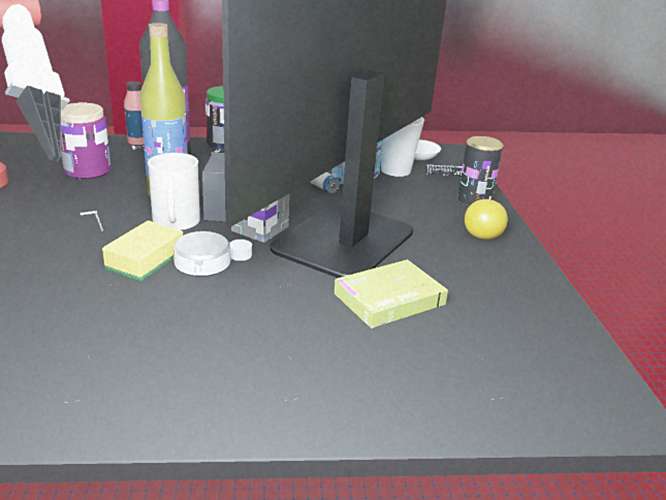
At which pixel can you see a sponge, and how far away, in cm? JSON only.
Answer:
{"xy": [141, 250], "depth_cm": 96.6}

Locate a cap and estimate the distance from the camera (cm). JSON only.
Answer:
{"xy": [241, 250], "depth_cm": 102.3}

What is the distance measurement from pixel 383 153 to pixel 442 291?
493 millimetres

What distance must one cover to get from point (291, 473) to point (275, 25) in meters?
0.497

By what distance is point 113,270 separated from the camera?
0.975m

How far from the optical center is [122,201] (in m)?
1.185

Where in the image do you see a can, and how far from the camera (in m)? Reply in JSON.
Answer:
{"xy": [201, 253], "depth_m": 0.973}

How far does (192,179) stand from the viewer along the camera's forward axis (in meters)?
1.082

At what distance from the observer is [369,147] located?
1.012 m

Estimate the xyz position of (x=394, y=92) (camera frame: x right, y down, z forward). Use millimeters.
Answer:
(102, -260, 1097)

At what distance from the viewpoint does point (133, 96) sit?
138.9 cm

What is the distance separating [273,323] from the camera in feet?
2.923

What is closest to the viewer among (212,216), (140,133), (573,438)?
(573,438)

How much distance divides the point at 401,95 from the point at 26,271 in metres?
0.656

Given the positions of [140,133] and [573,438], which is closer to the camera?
[573,438]

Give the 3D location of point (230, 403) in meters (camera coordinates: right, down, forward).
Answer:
(-0.116, 0.174, 0.752)

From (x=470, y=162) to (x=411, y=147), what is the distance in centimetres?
15.9

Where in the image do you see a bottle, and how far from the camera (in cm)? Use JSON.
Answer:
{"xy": [162, 102], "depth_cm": 111.4}

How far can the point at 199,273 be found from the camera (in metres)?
0.976

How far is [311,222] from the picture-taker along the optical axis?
1.139 metres

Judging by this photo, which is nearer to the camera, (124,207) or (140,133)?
(124,207)
